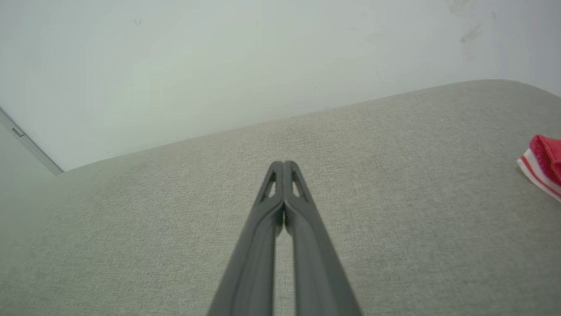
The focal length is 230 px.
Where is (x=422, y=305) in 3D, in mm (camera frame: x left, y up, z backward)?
(-96, -100, -150)

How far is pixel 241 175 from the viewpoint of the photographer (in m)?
0.313

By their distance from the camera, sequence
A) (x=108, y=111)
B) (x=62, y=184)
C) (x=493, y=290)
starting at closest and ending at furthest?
(x=493, y=290) < (x=62, y=184) < (x=108, y=111)

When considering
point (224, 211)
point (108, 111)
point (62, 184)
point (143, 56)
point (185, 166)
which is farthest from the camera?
point (108, 111)

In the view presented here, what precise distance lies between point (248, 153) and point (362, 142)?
16.9cm

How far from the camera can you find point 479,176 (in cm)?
21.4

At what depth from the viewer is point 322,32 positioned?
1.703ft

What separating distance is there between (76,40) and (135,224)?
23.58 inches

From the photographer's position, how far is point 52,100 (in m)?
0.688

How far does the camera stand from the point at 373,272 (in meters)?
0.173

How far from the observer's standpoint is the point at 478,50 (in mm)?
508

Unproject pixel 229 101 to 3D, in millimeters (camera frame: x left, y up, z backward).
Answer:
(142, 159, -635)

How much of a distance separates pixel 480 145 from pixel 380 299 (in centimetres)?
20.8

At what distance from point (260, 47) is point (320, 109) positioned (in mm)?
222

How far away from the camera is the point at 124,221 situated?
301 mm

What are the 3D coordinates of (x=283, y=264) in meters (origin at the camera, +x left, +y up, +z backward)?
(-0.002, -0.090, -0.194)

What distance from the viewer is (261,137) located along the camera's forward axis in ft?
1.293

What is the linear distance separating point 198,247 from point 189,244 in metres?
0.013

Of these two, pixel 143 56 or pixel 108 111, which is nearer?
pixel 143 56

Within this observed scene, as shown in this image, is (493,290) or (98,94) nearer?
(493,290)

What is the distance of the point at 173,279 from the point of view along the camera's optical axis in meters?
0.213

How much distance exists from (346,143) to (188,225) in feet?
0.732
